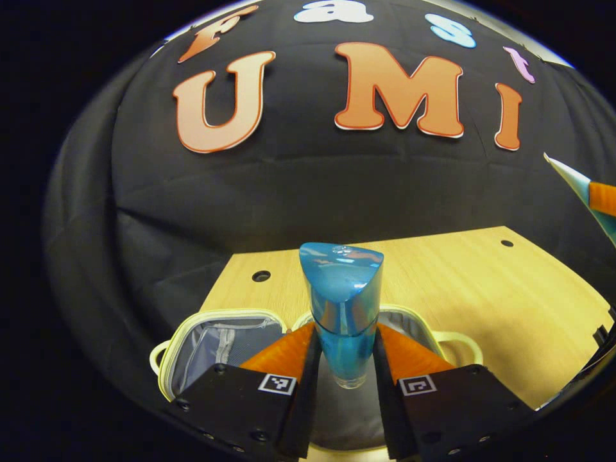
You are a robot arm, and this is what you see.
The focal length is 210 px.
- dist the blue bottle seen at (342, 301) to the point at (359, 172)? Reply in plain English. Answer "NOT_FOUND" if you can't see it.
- The distance separating the blue bottle seen at (342, 301) and the point at (359, 172) is roughly 53.4 cm.
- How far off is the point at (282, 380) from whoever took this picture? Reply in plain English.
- The depth of the point at (282, 380) is 6.6 cm.
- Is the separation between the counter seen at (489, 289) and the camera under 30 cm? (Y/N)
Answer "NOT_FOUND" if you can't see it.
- N
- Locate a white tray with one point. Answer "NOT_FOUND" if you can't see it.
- NOT_FOUND
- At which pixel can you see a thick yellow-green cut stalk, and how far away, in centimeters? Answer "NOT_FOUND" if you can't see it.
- NOT_FOUND
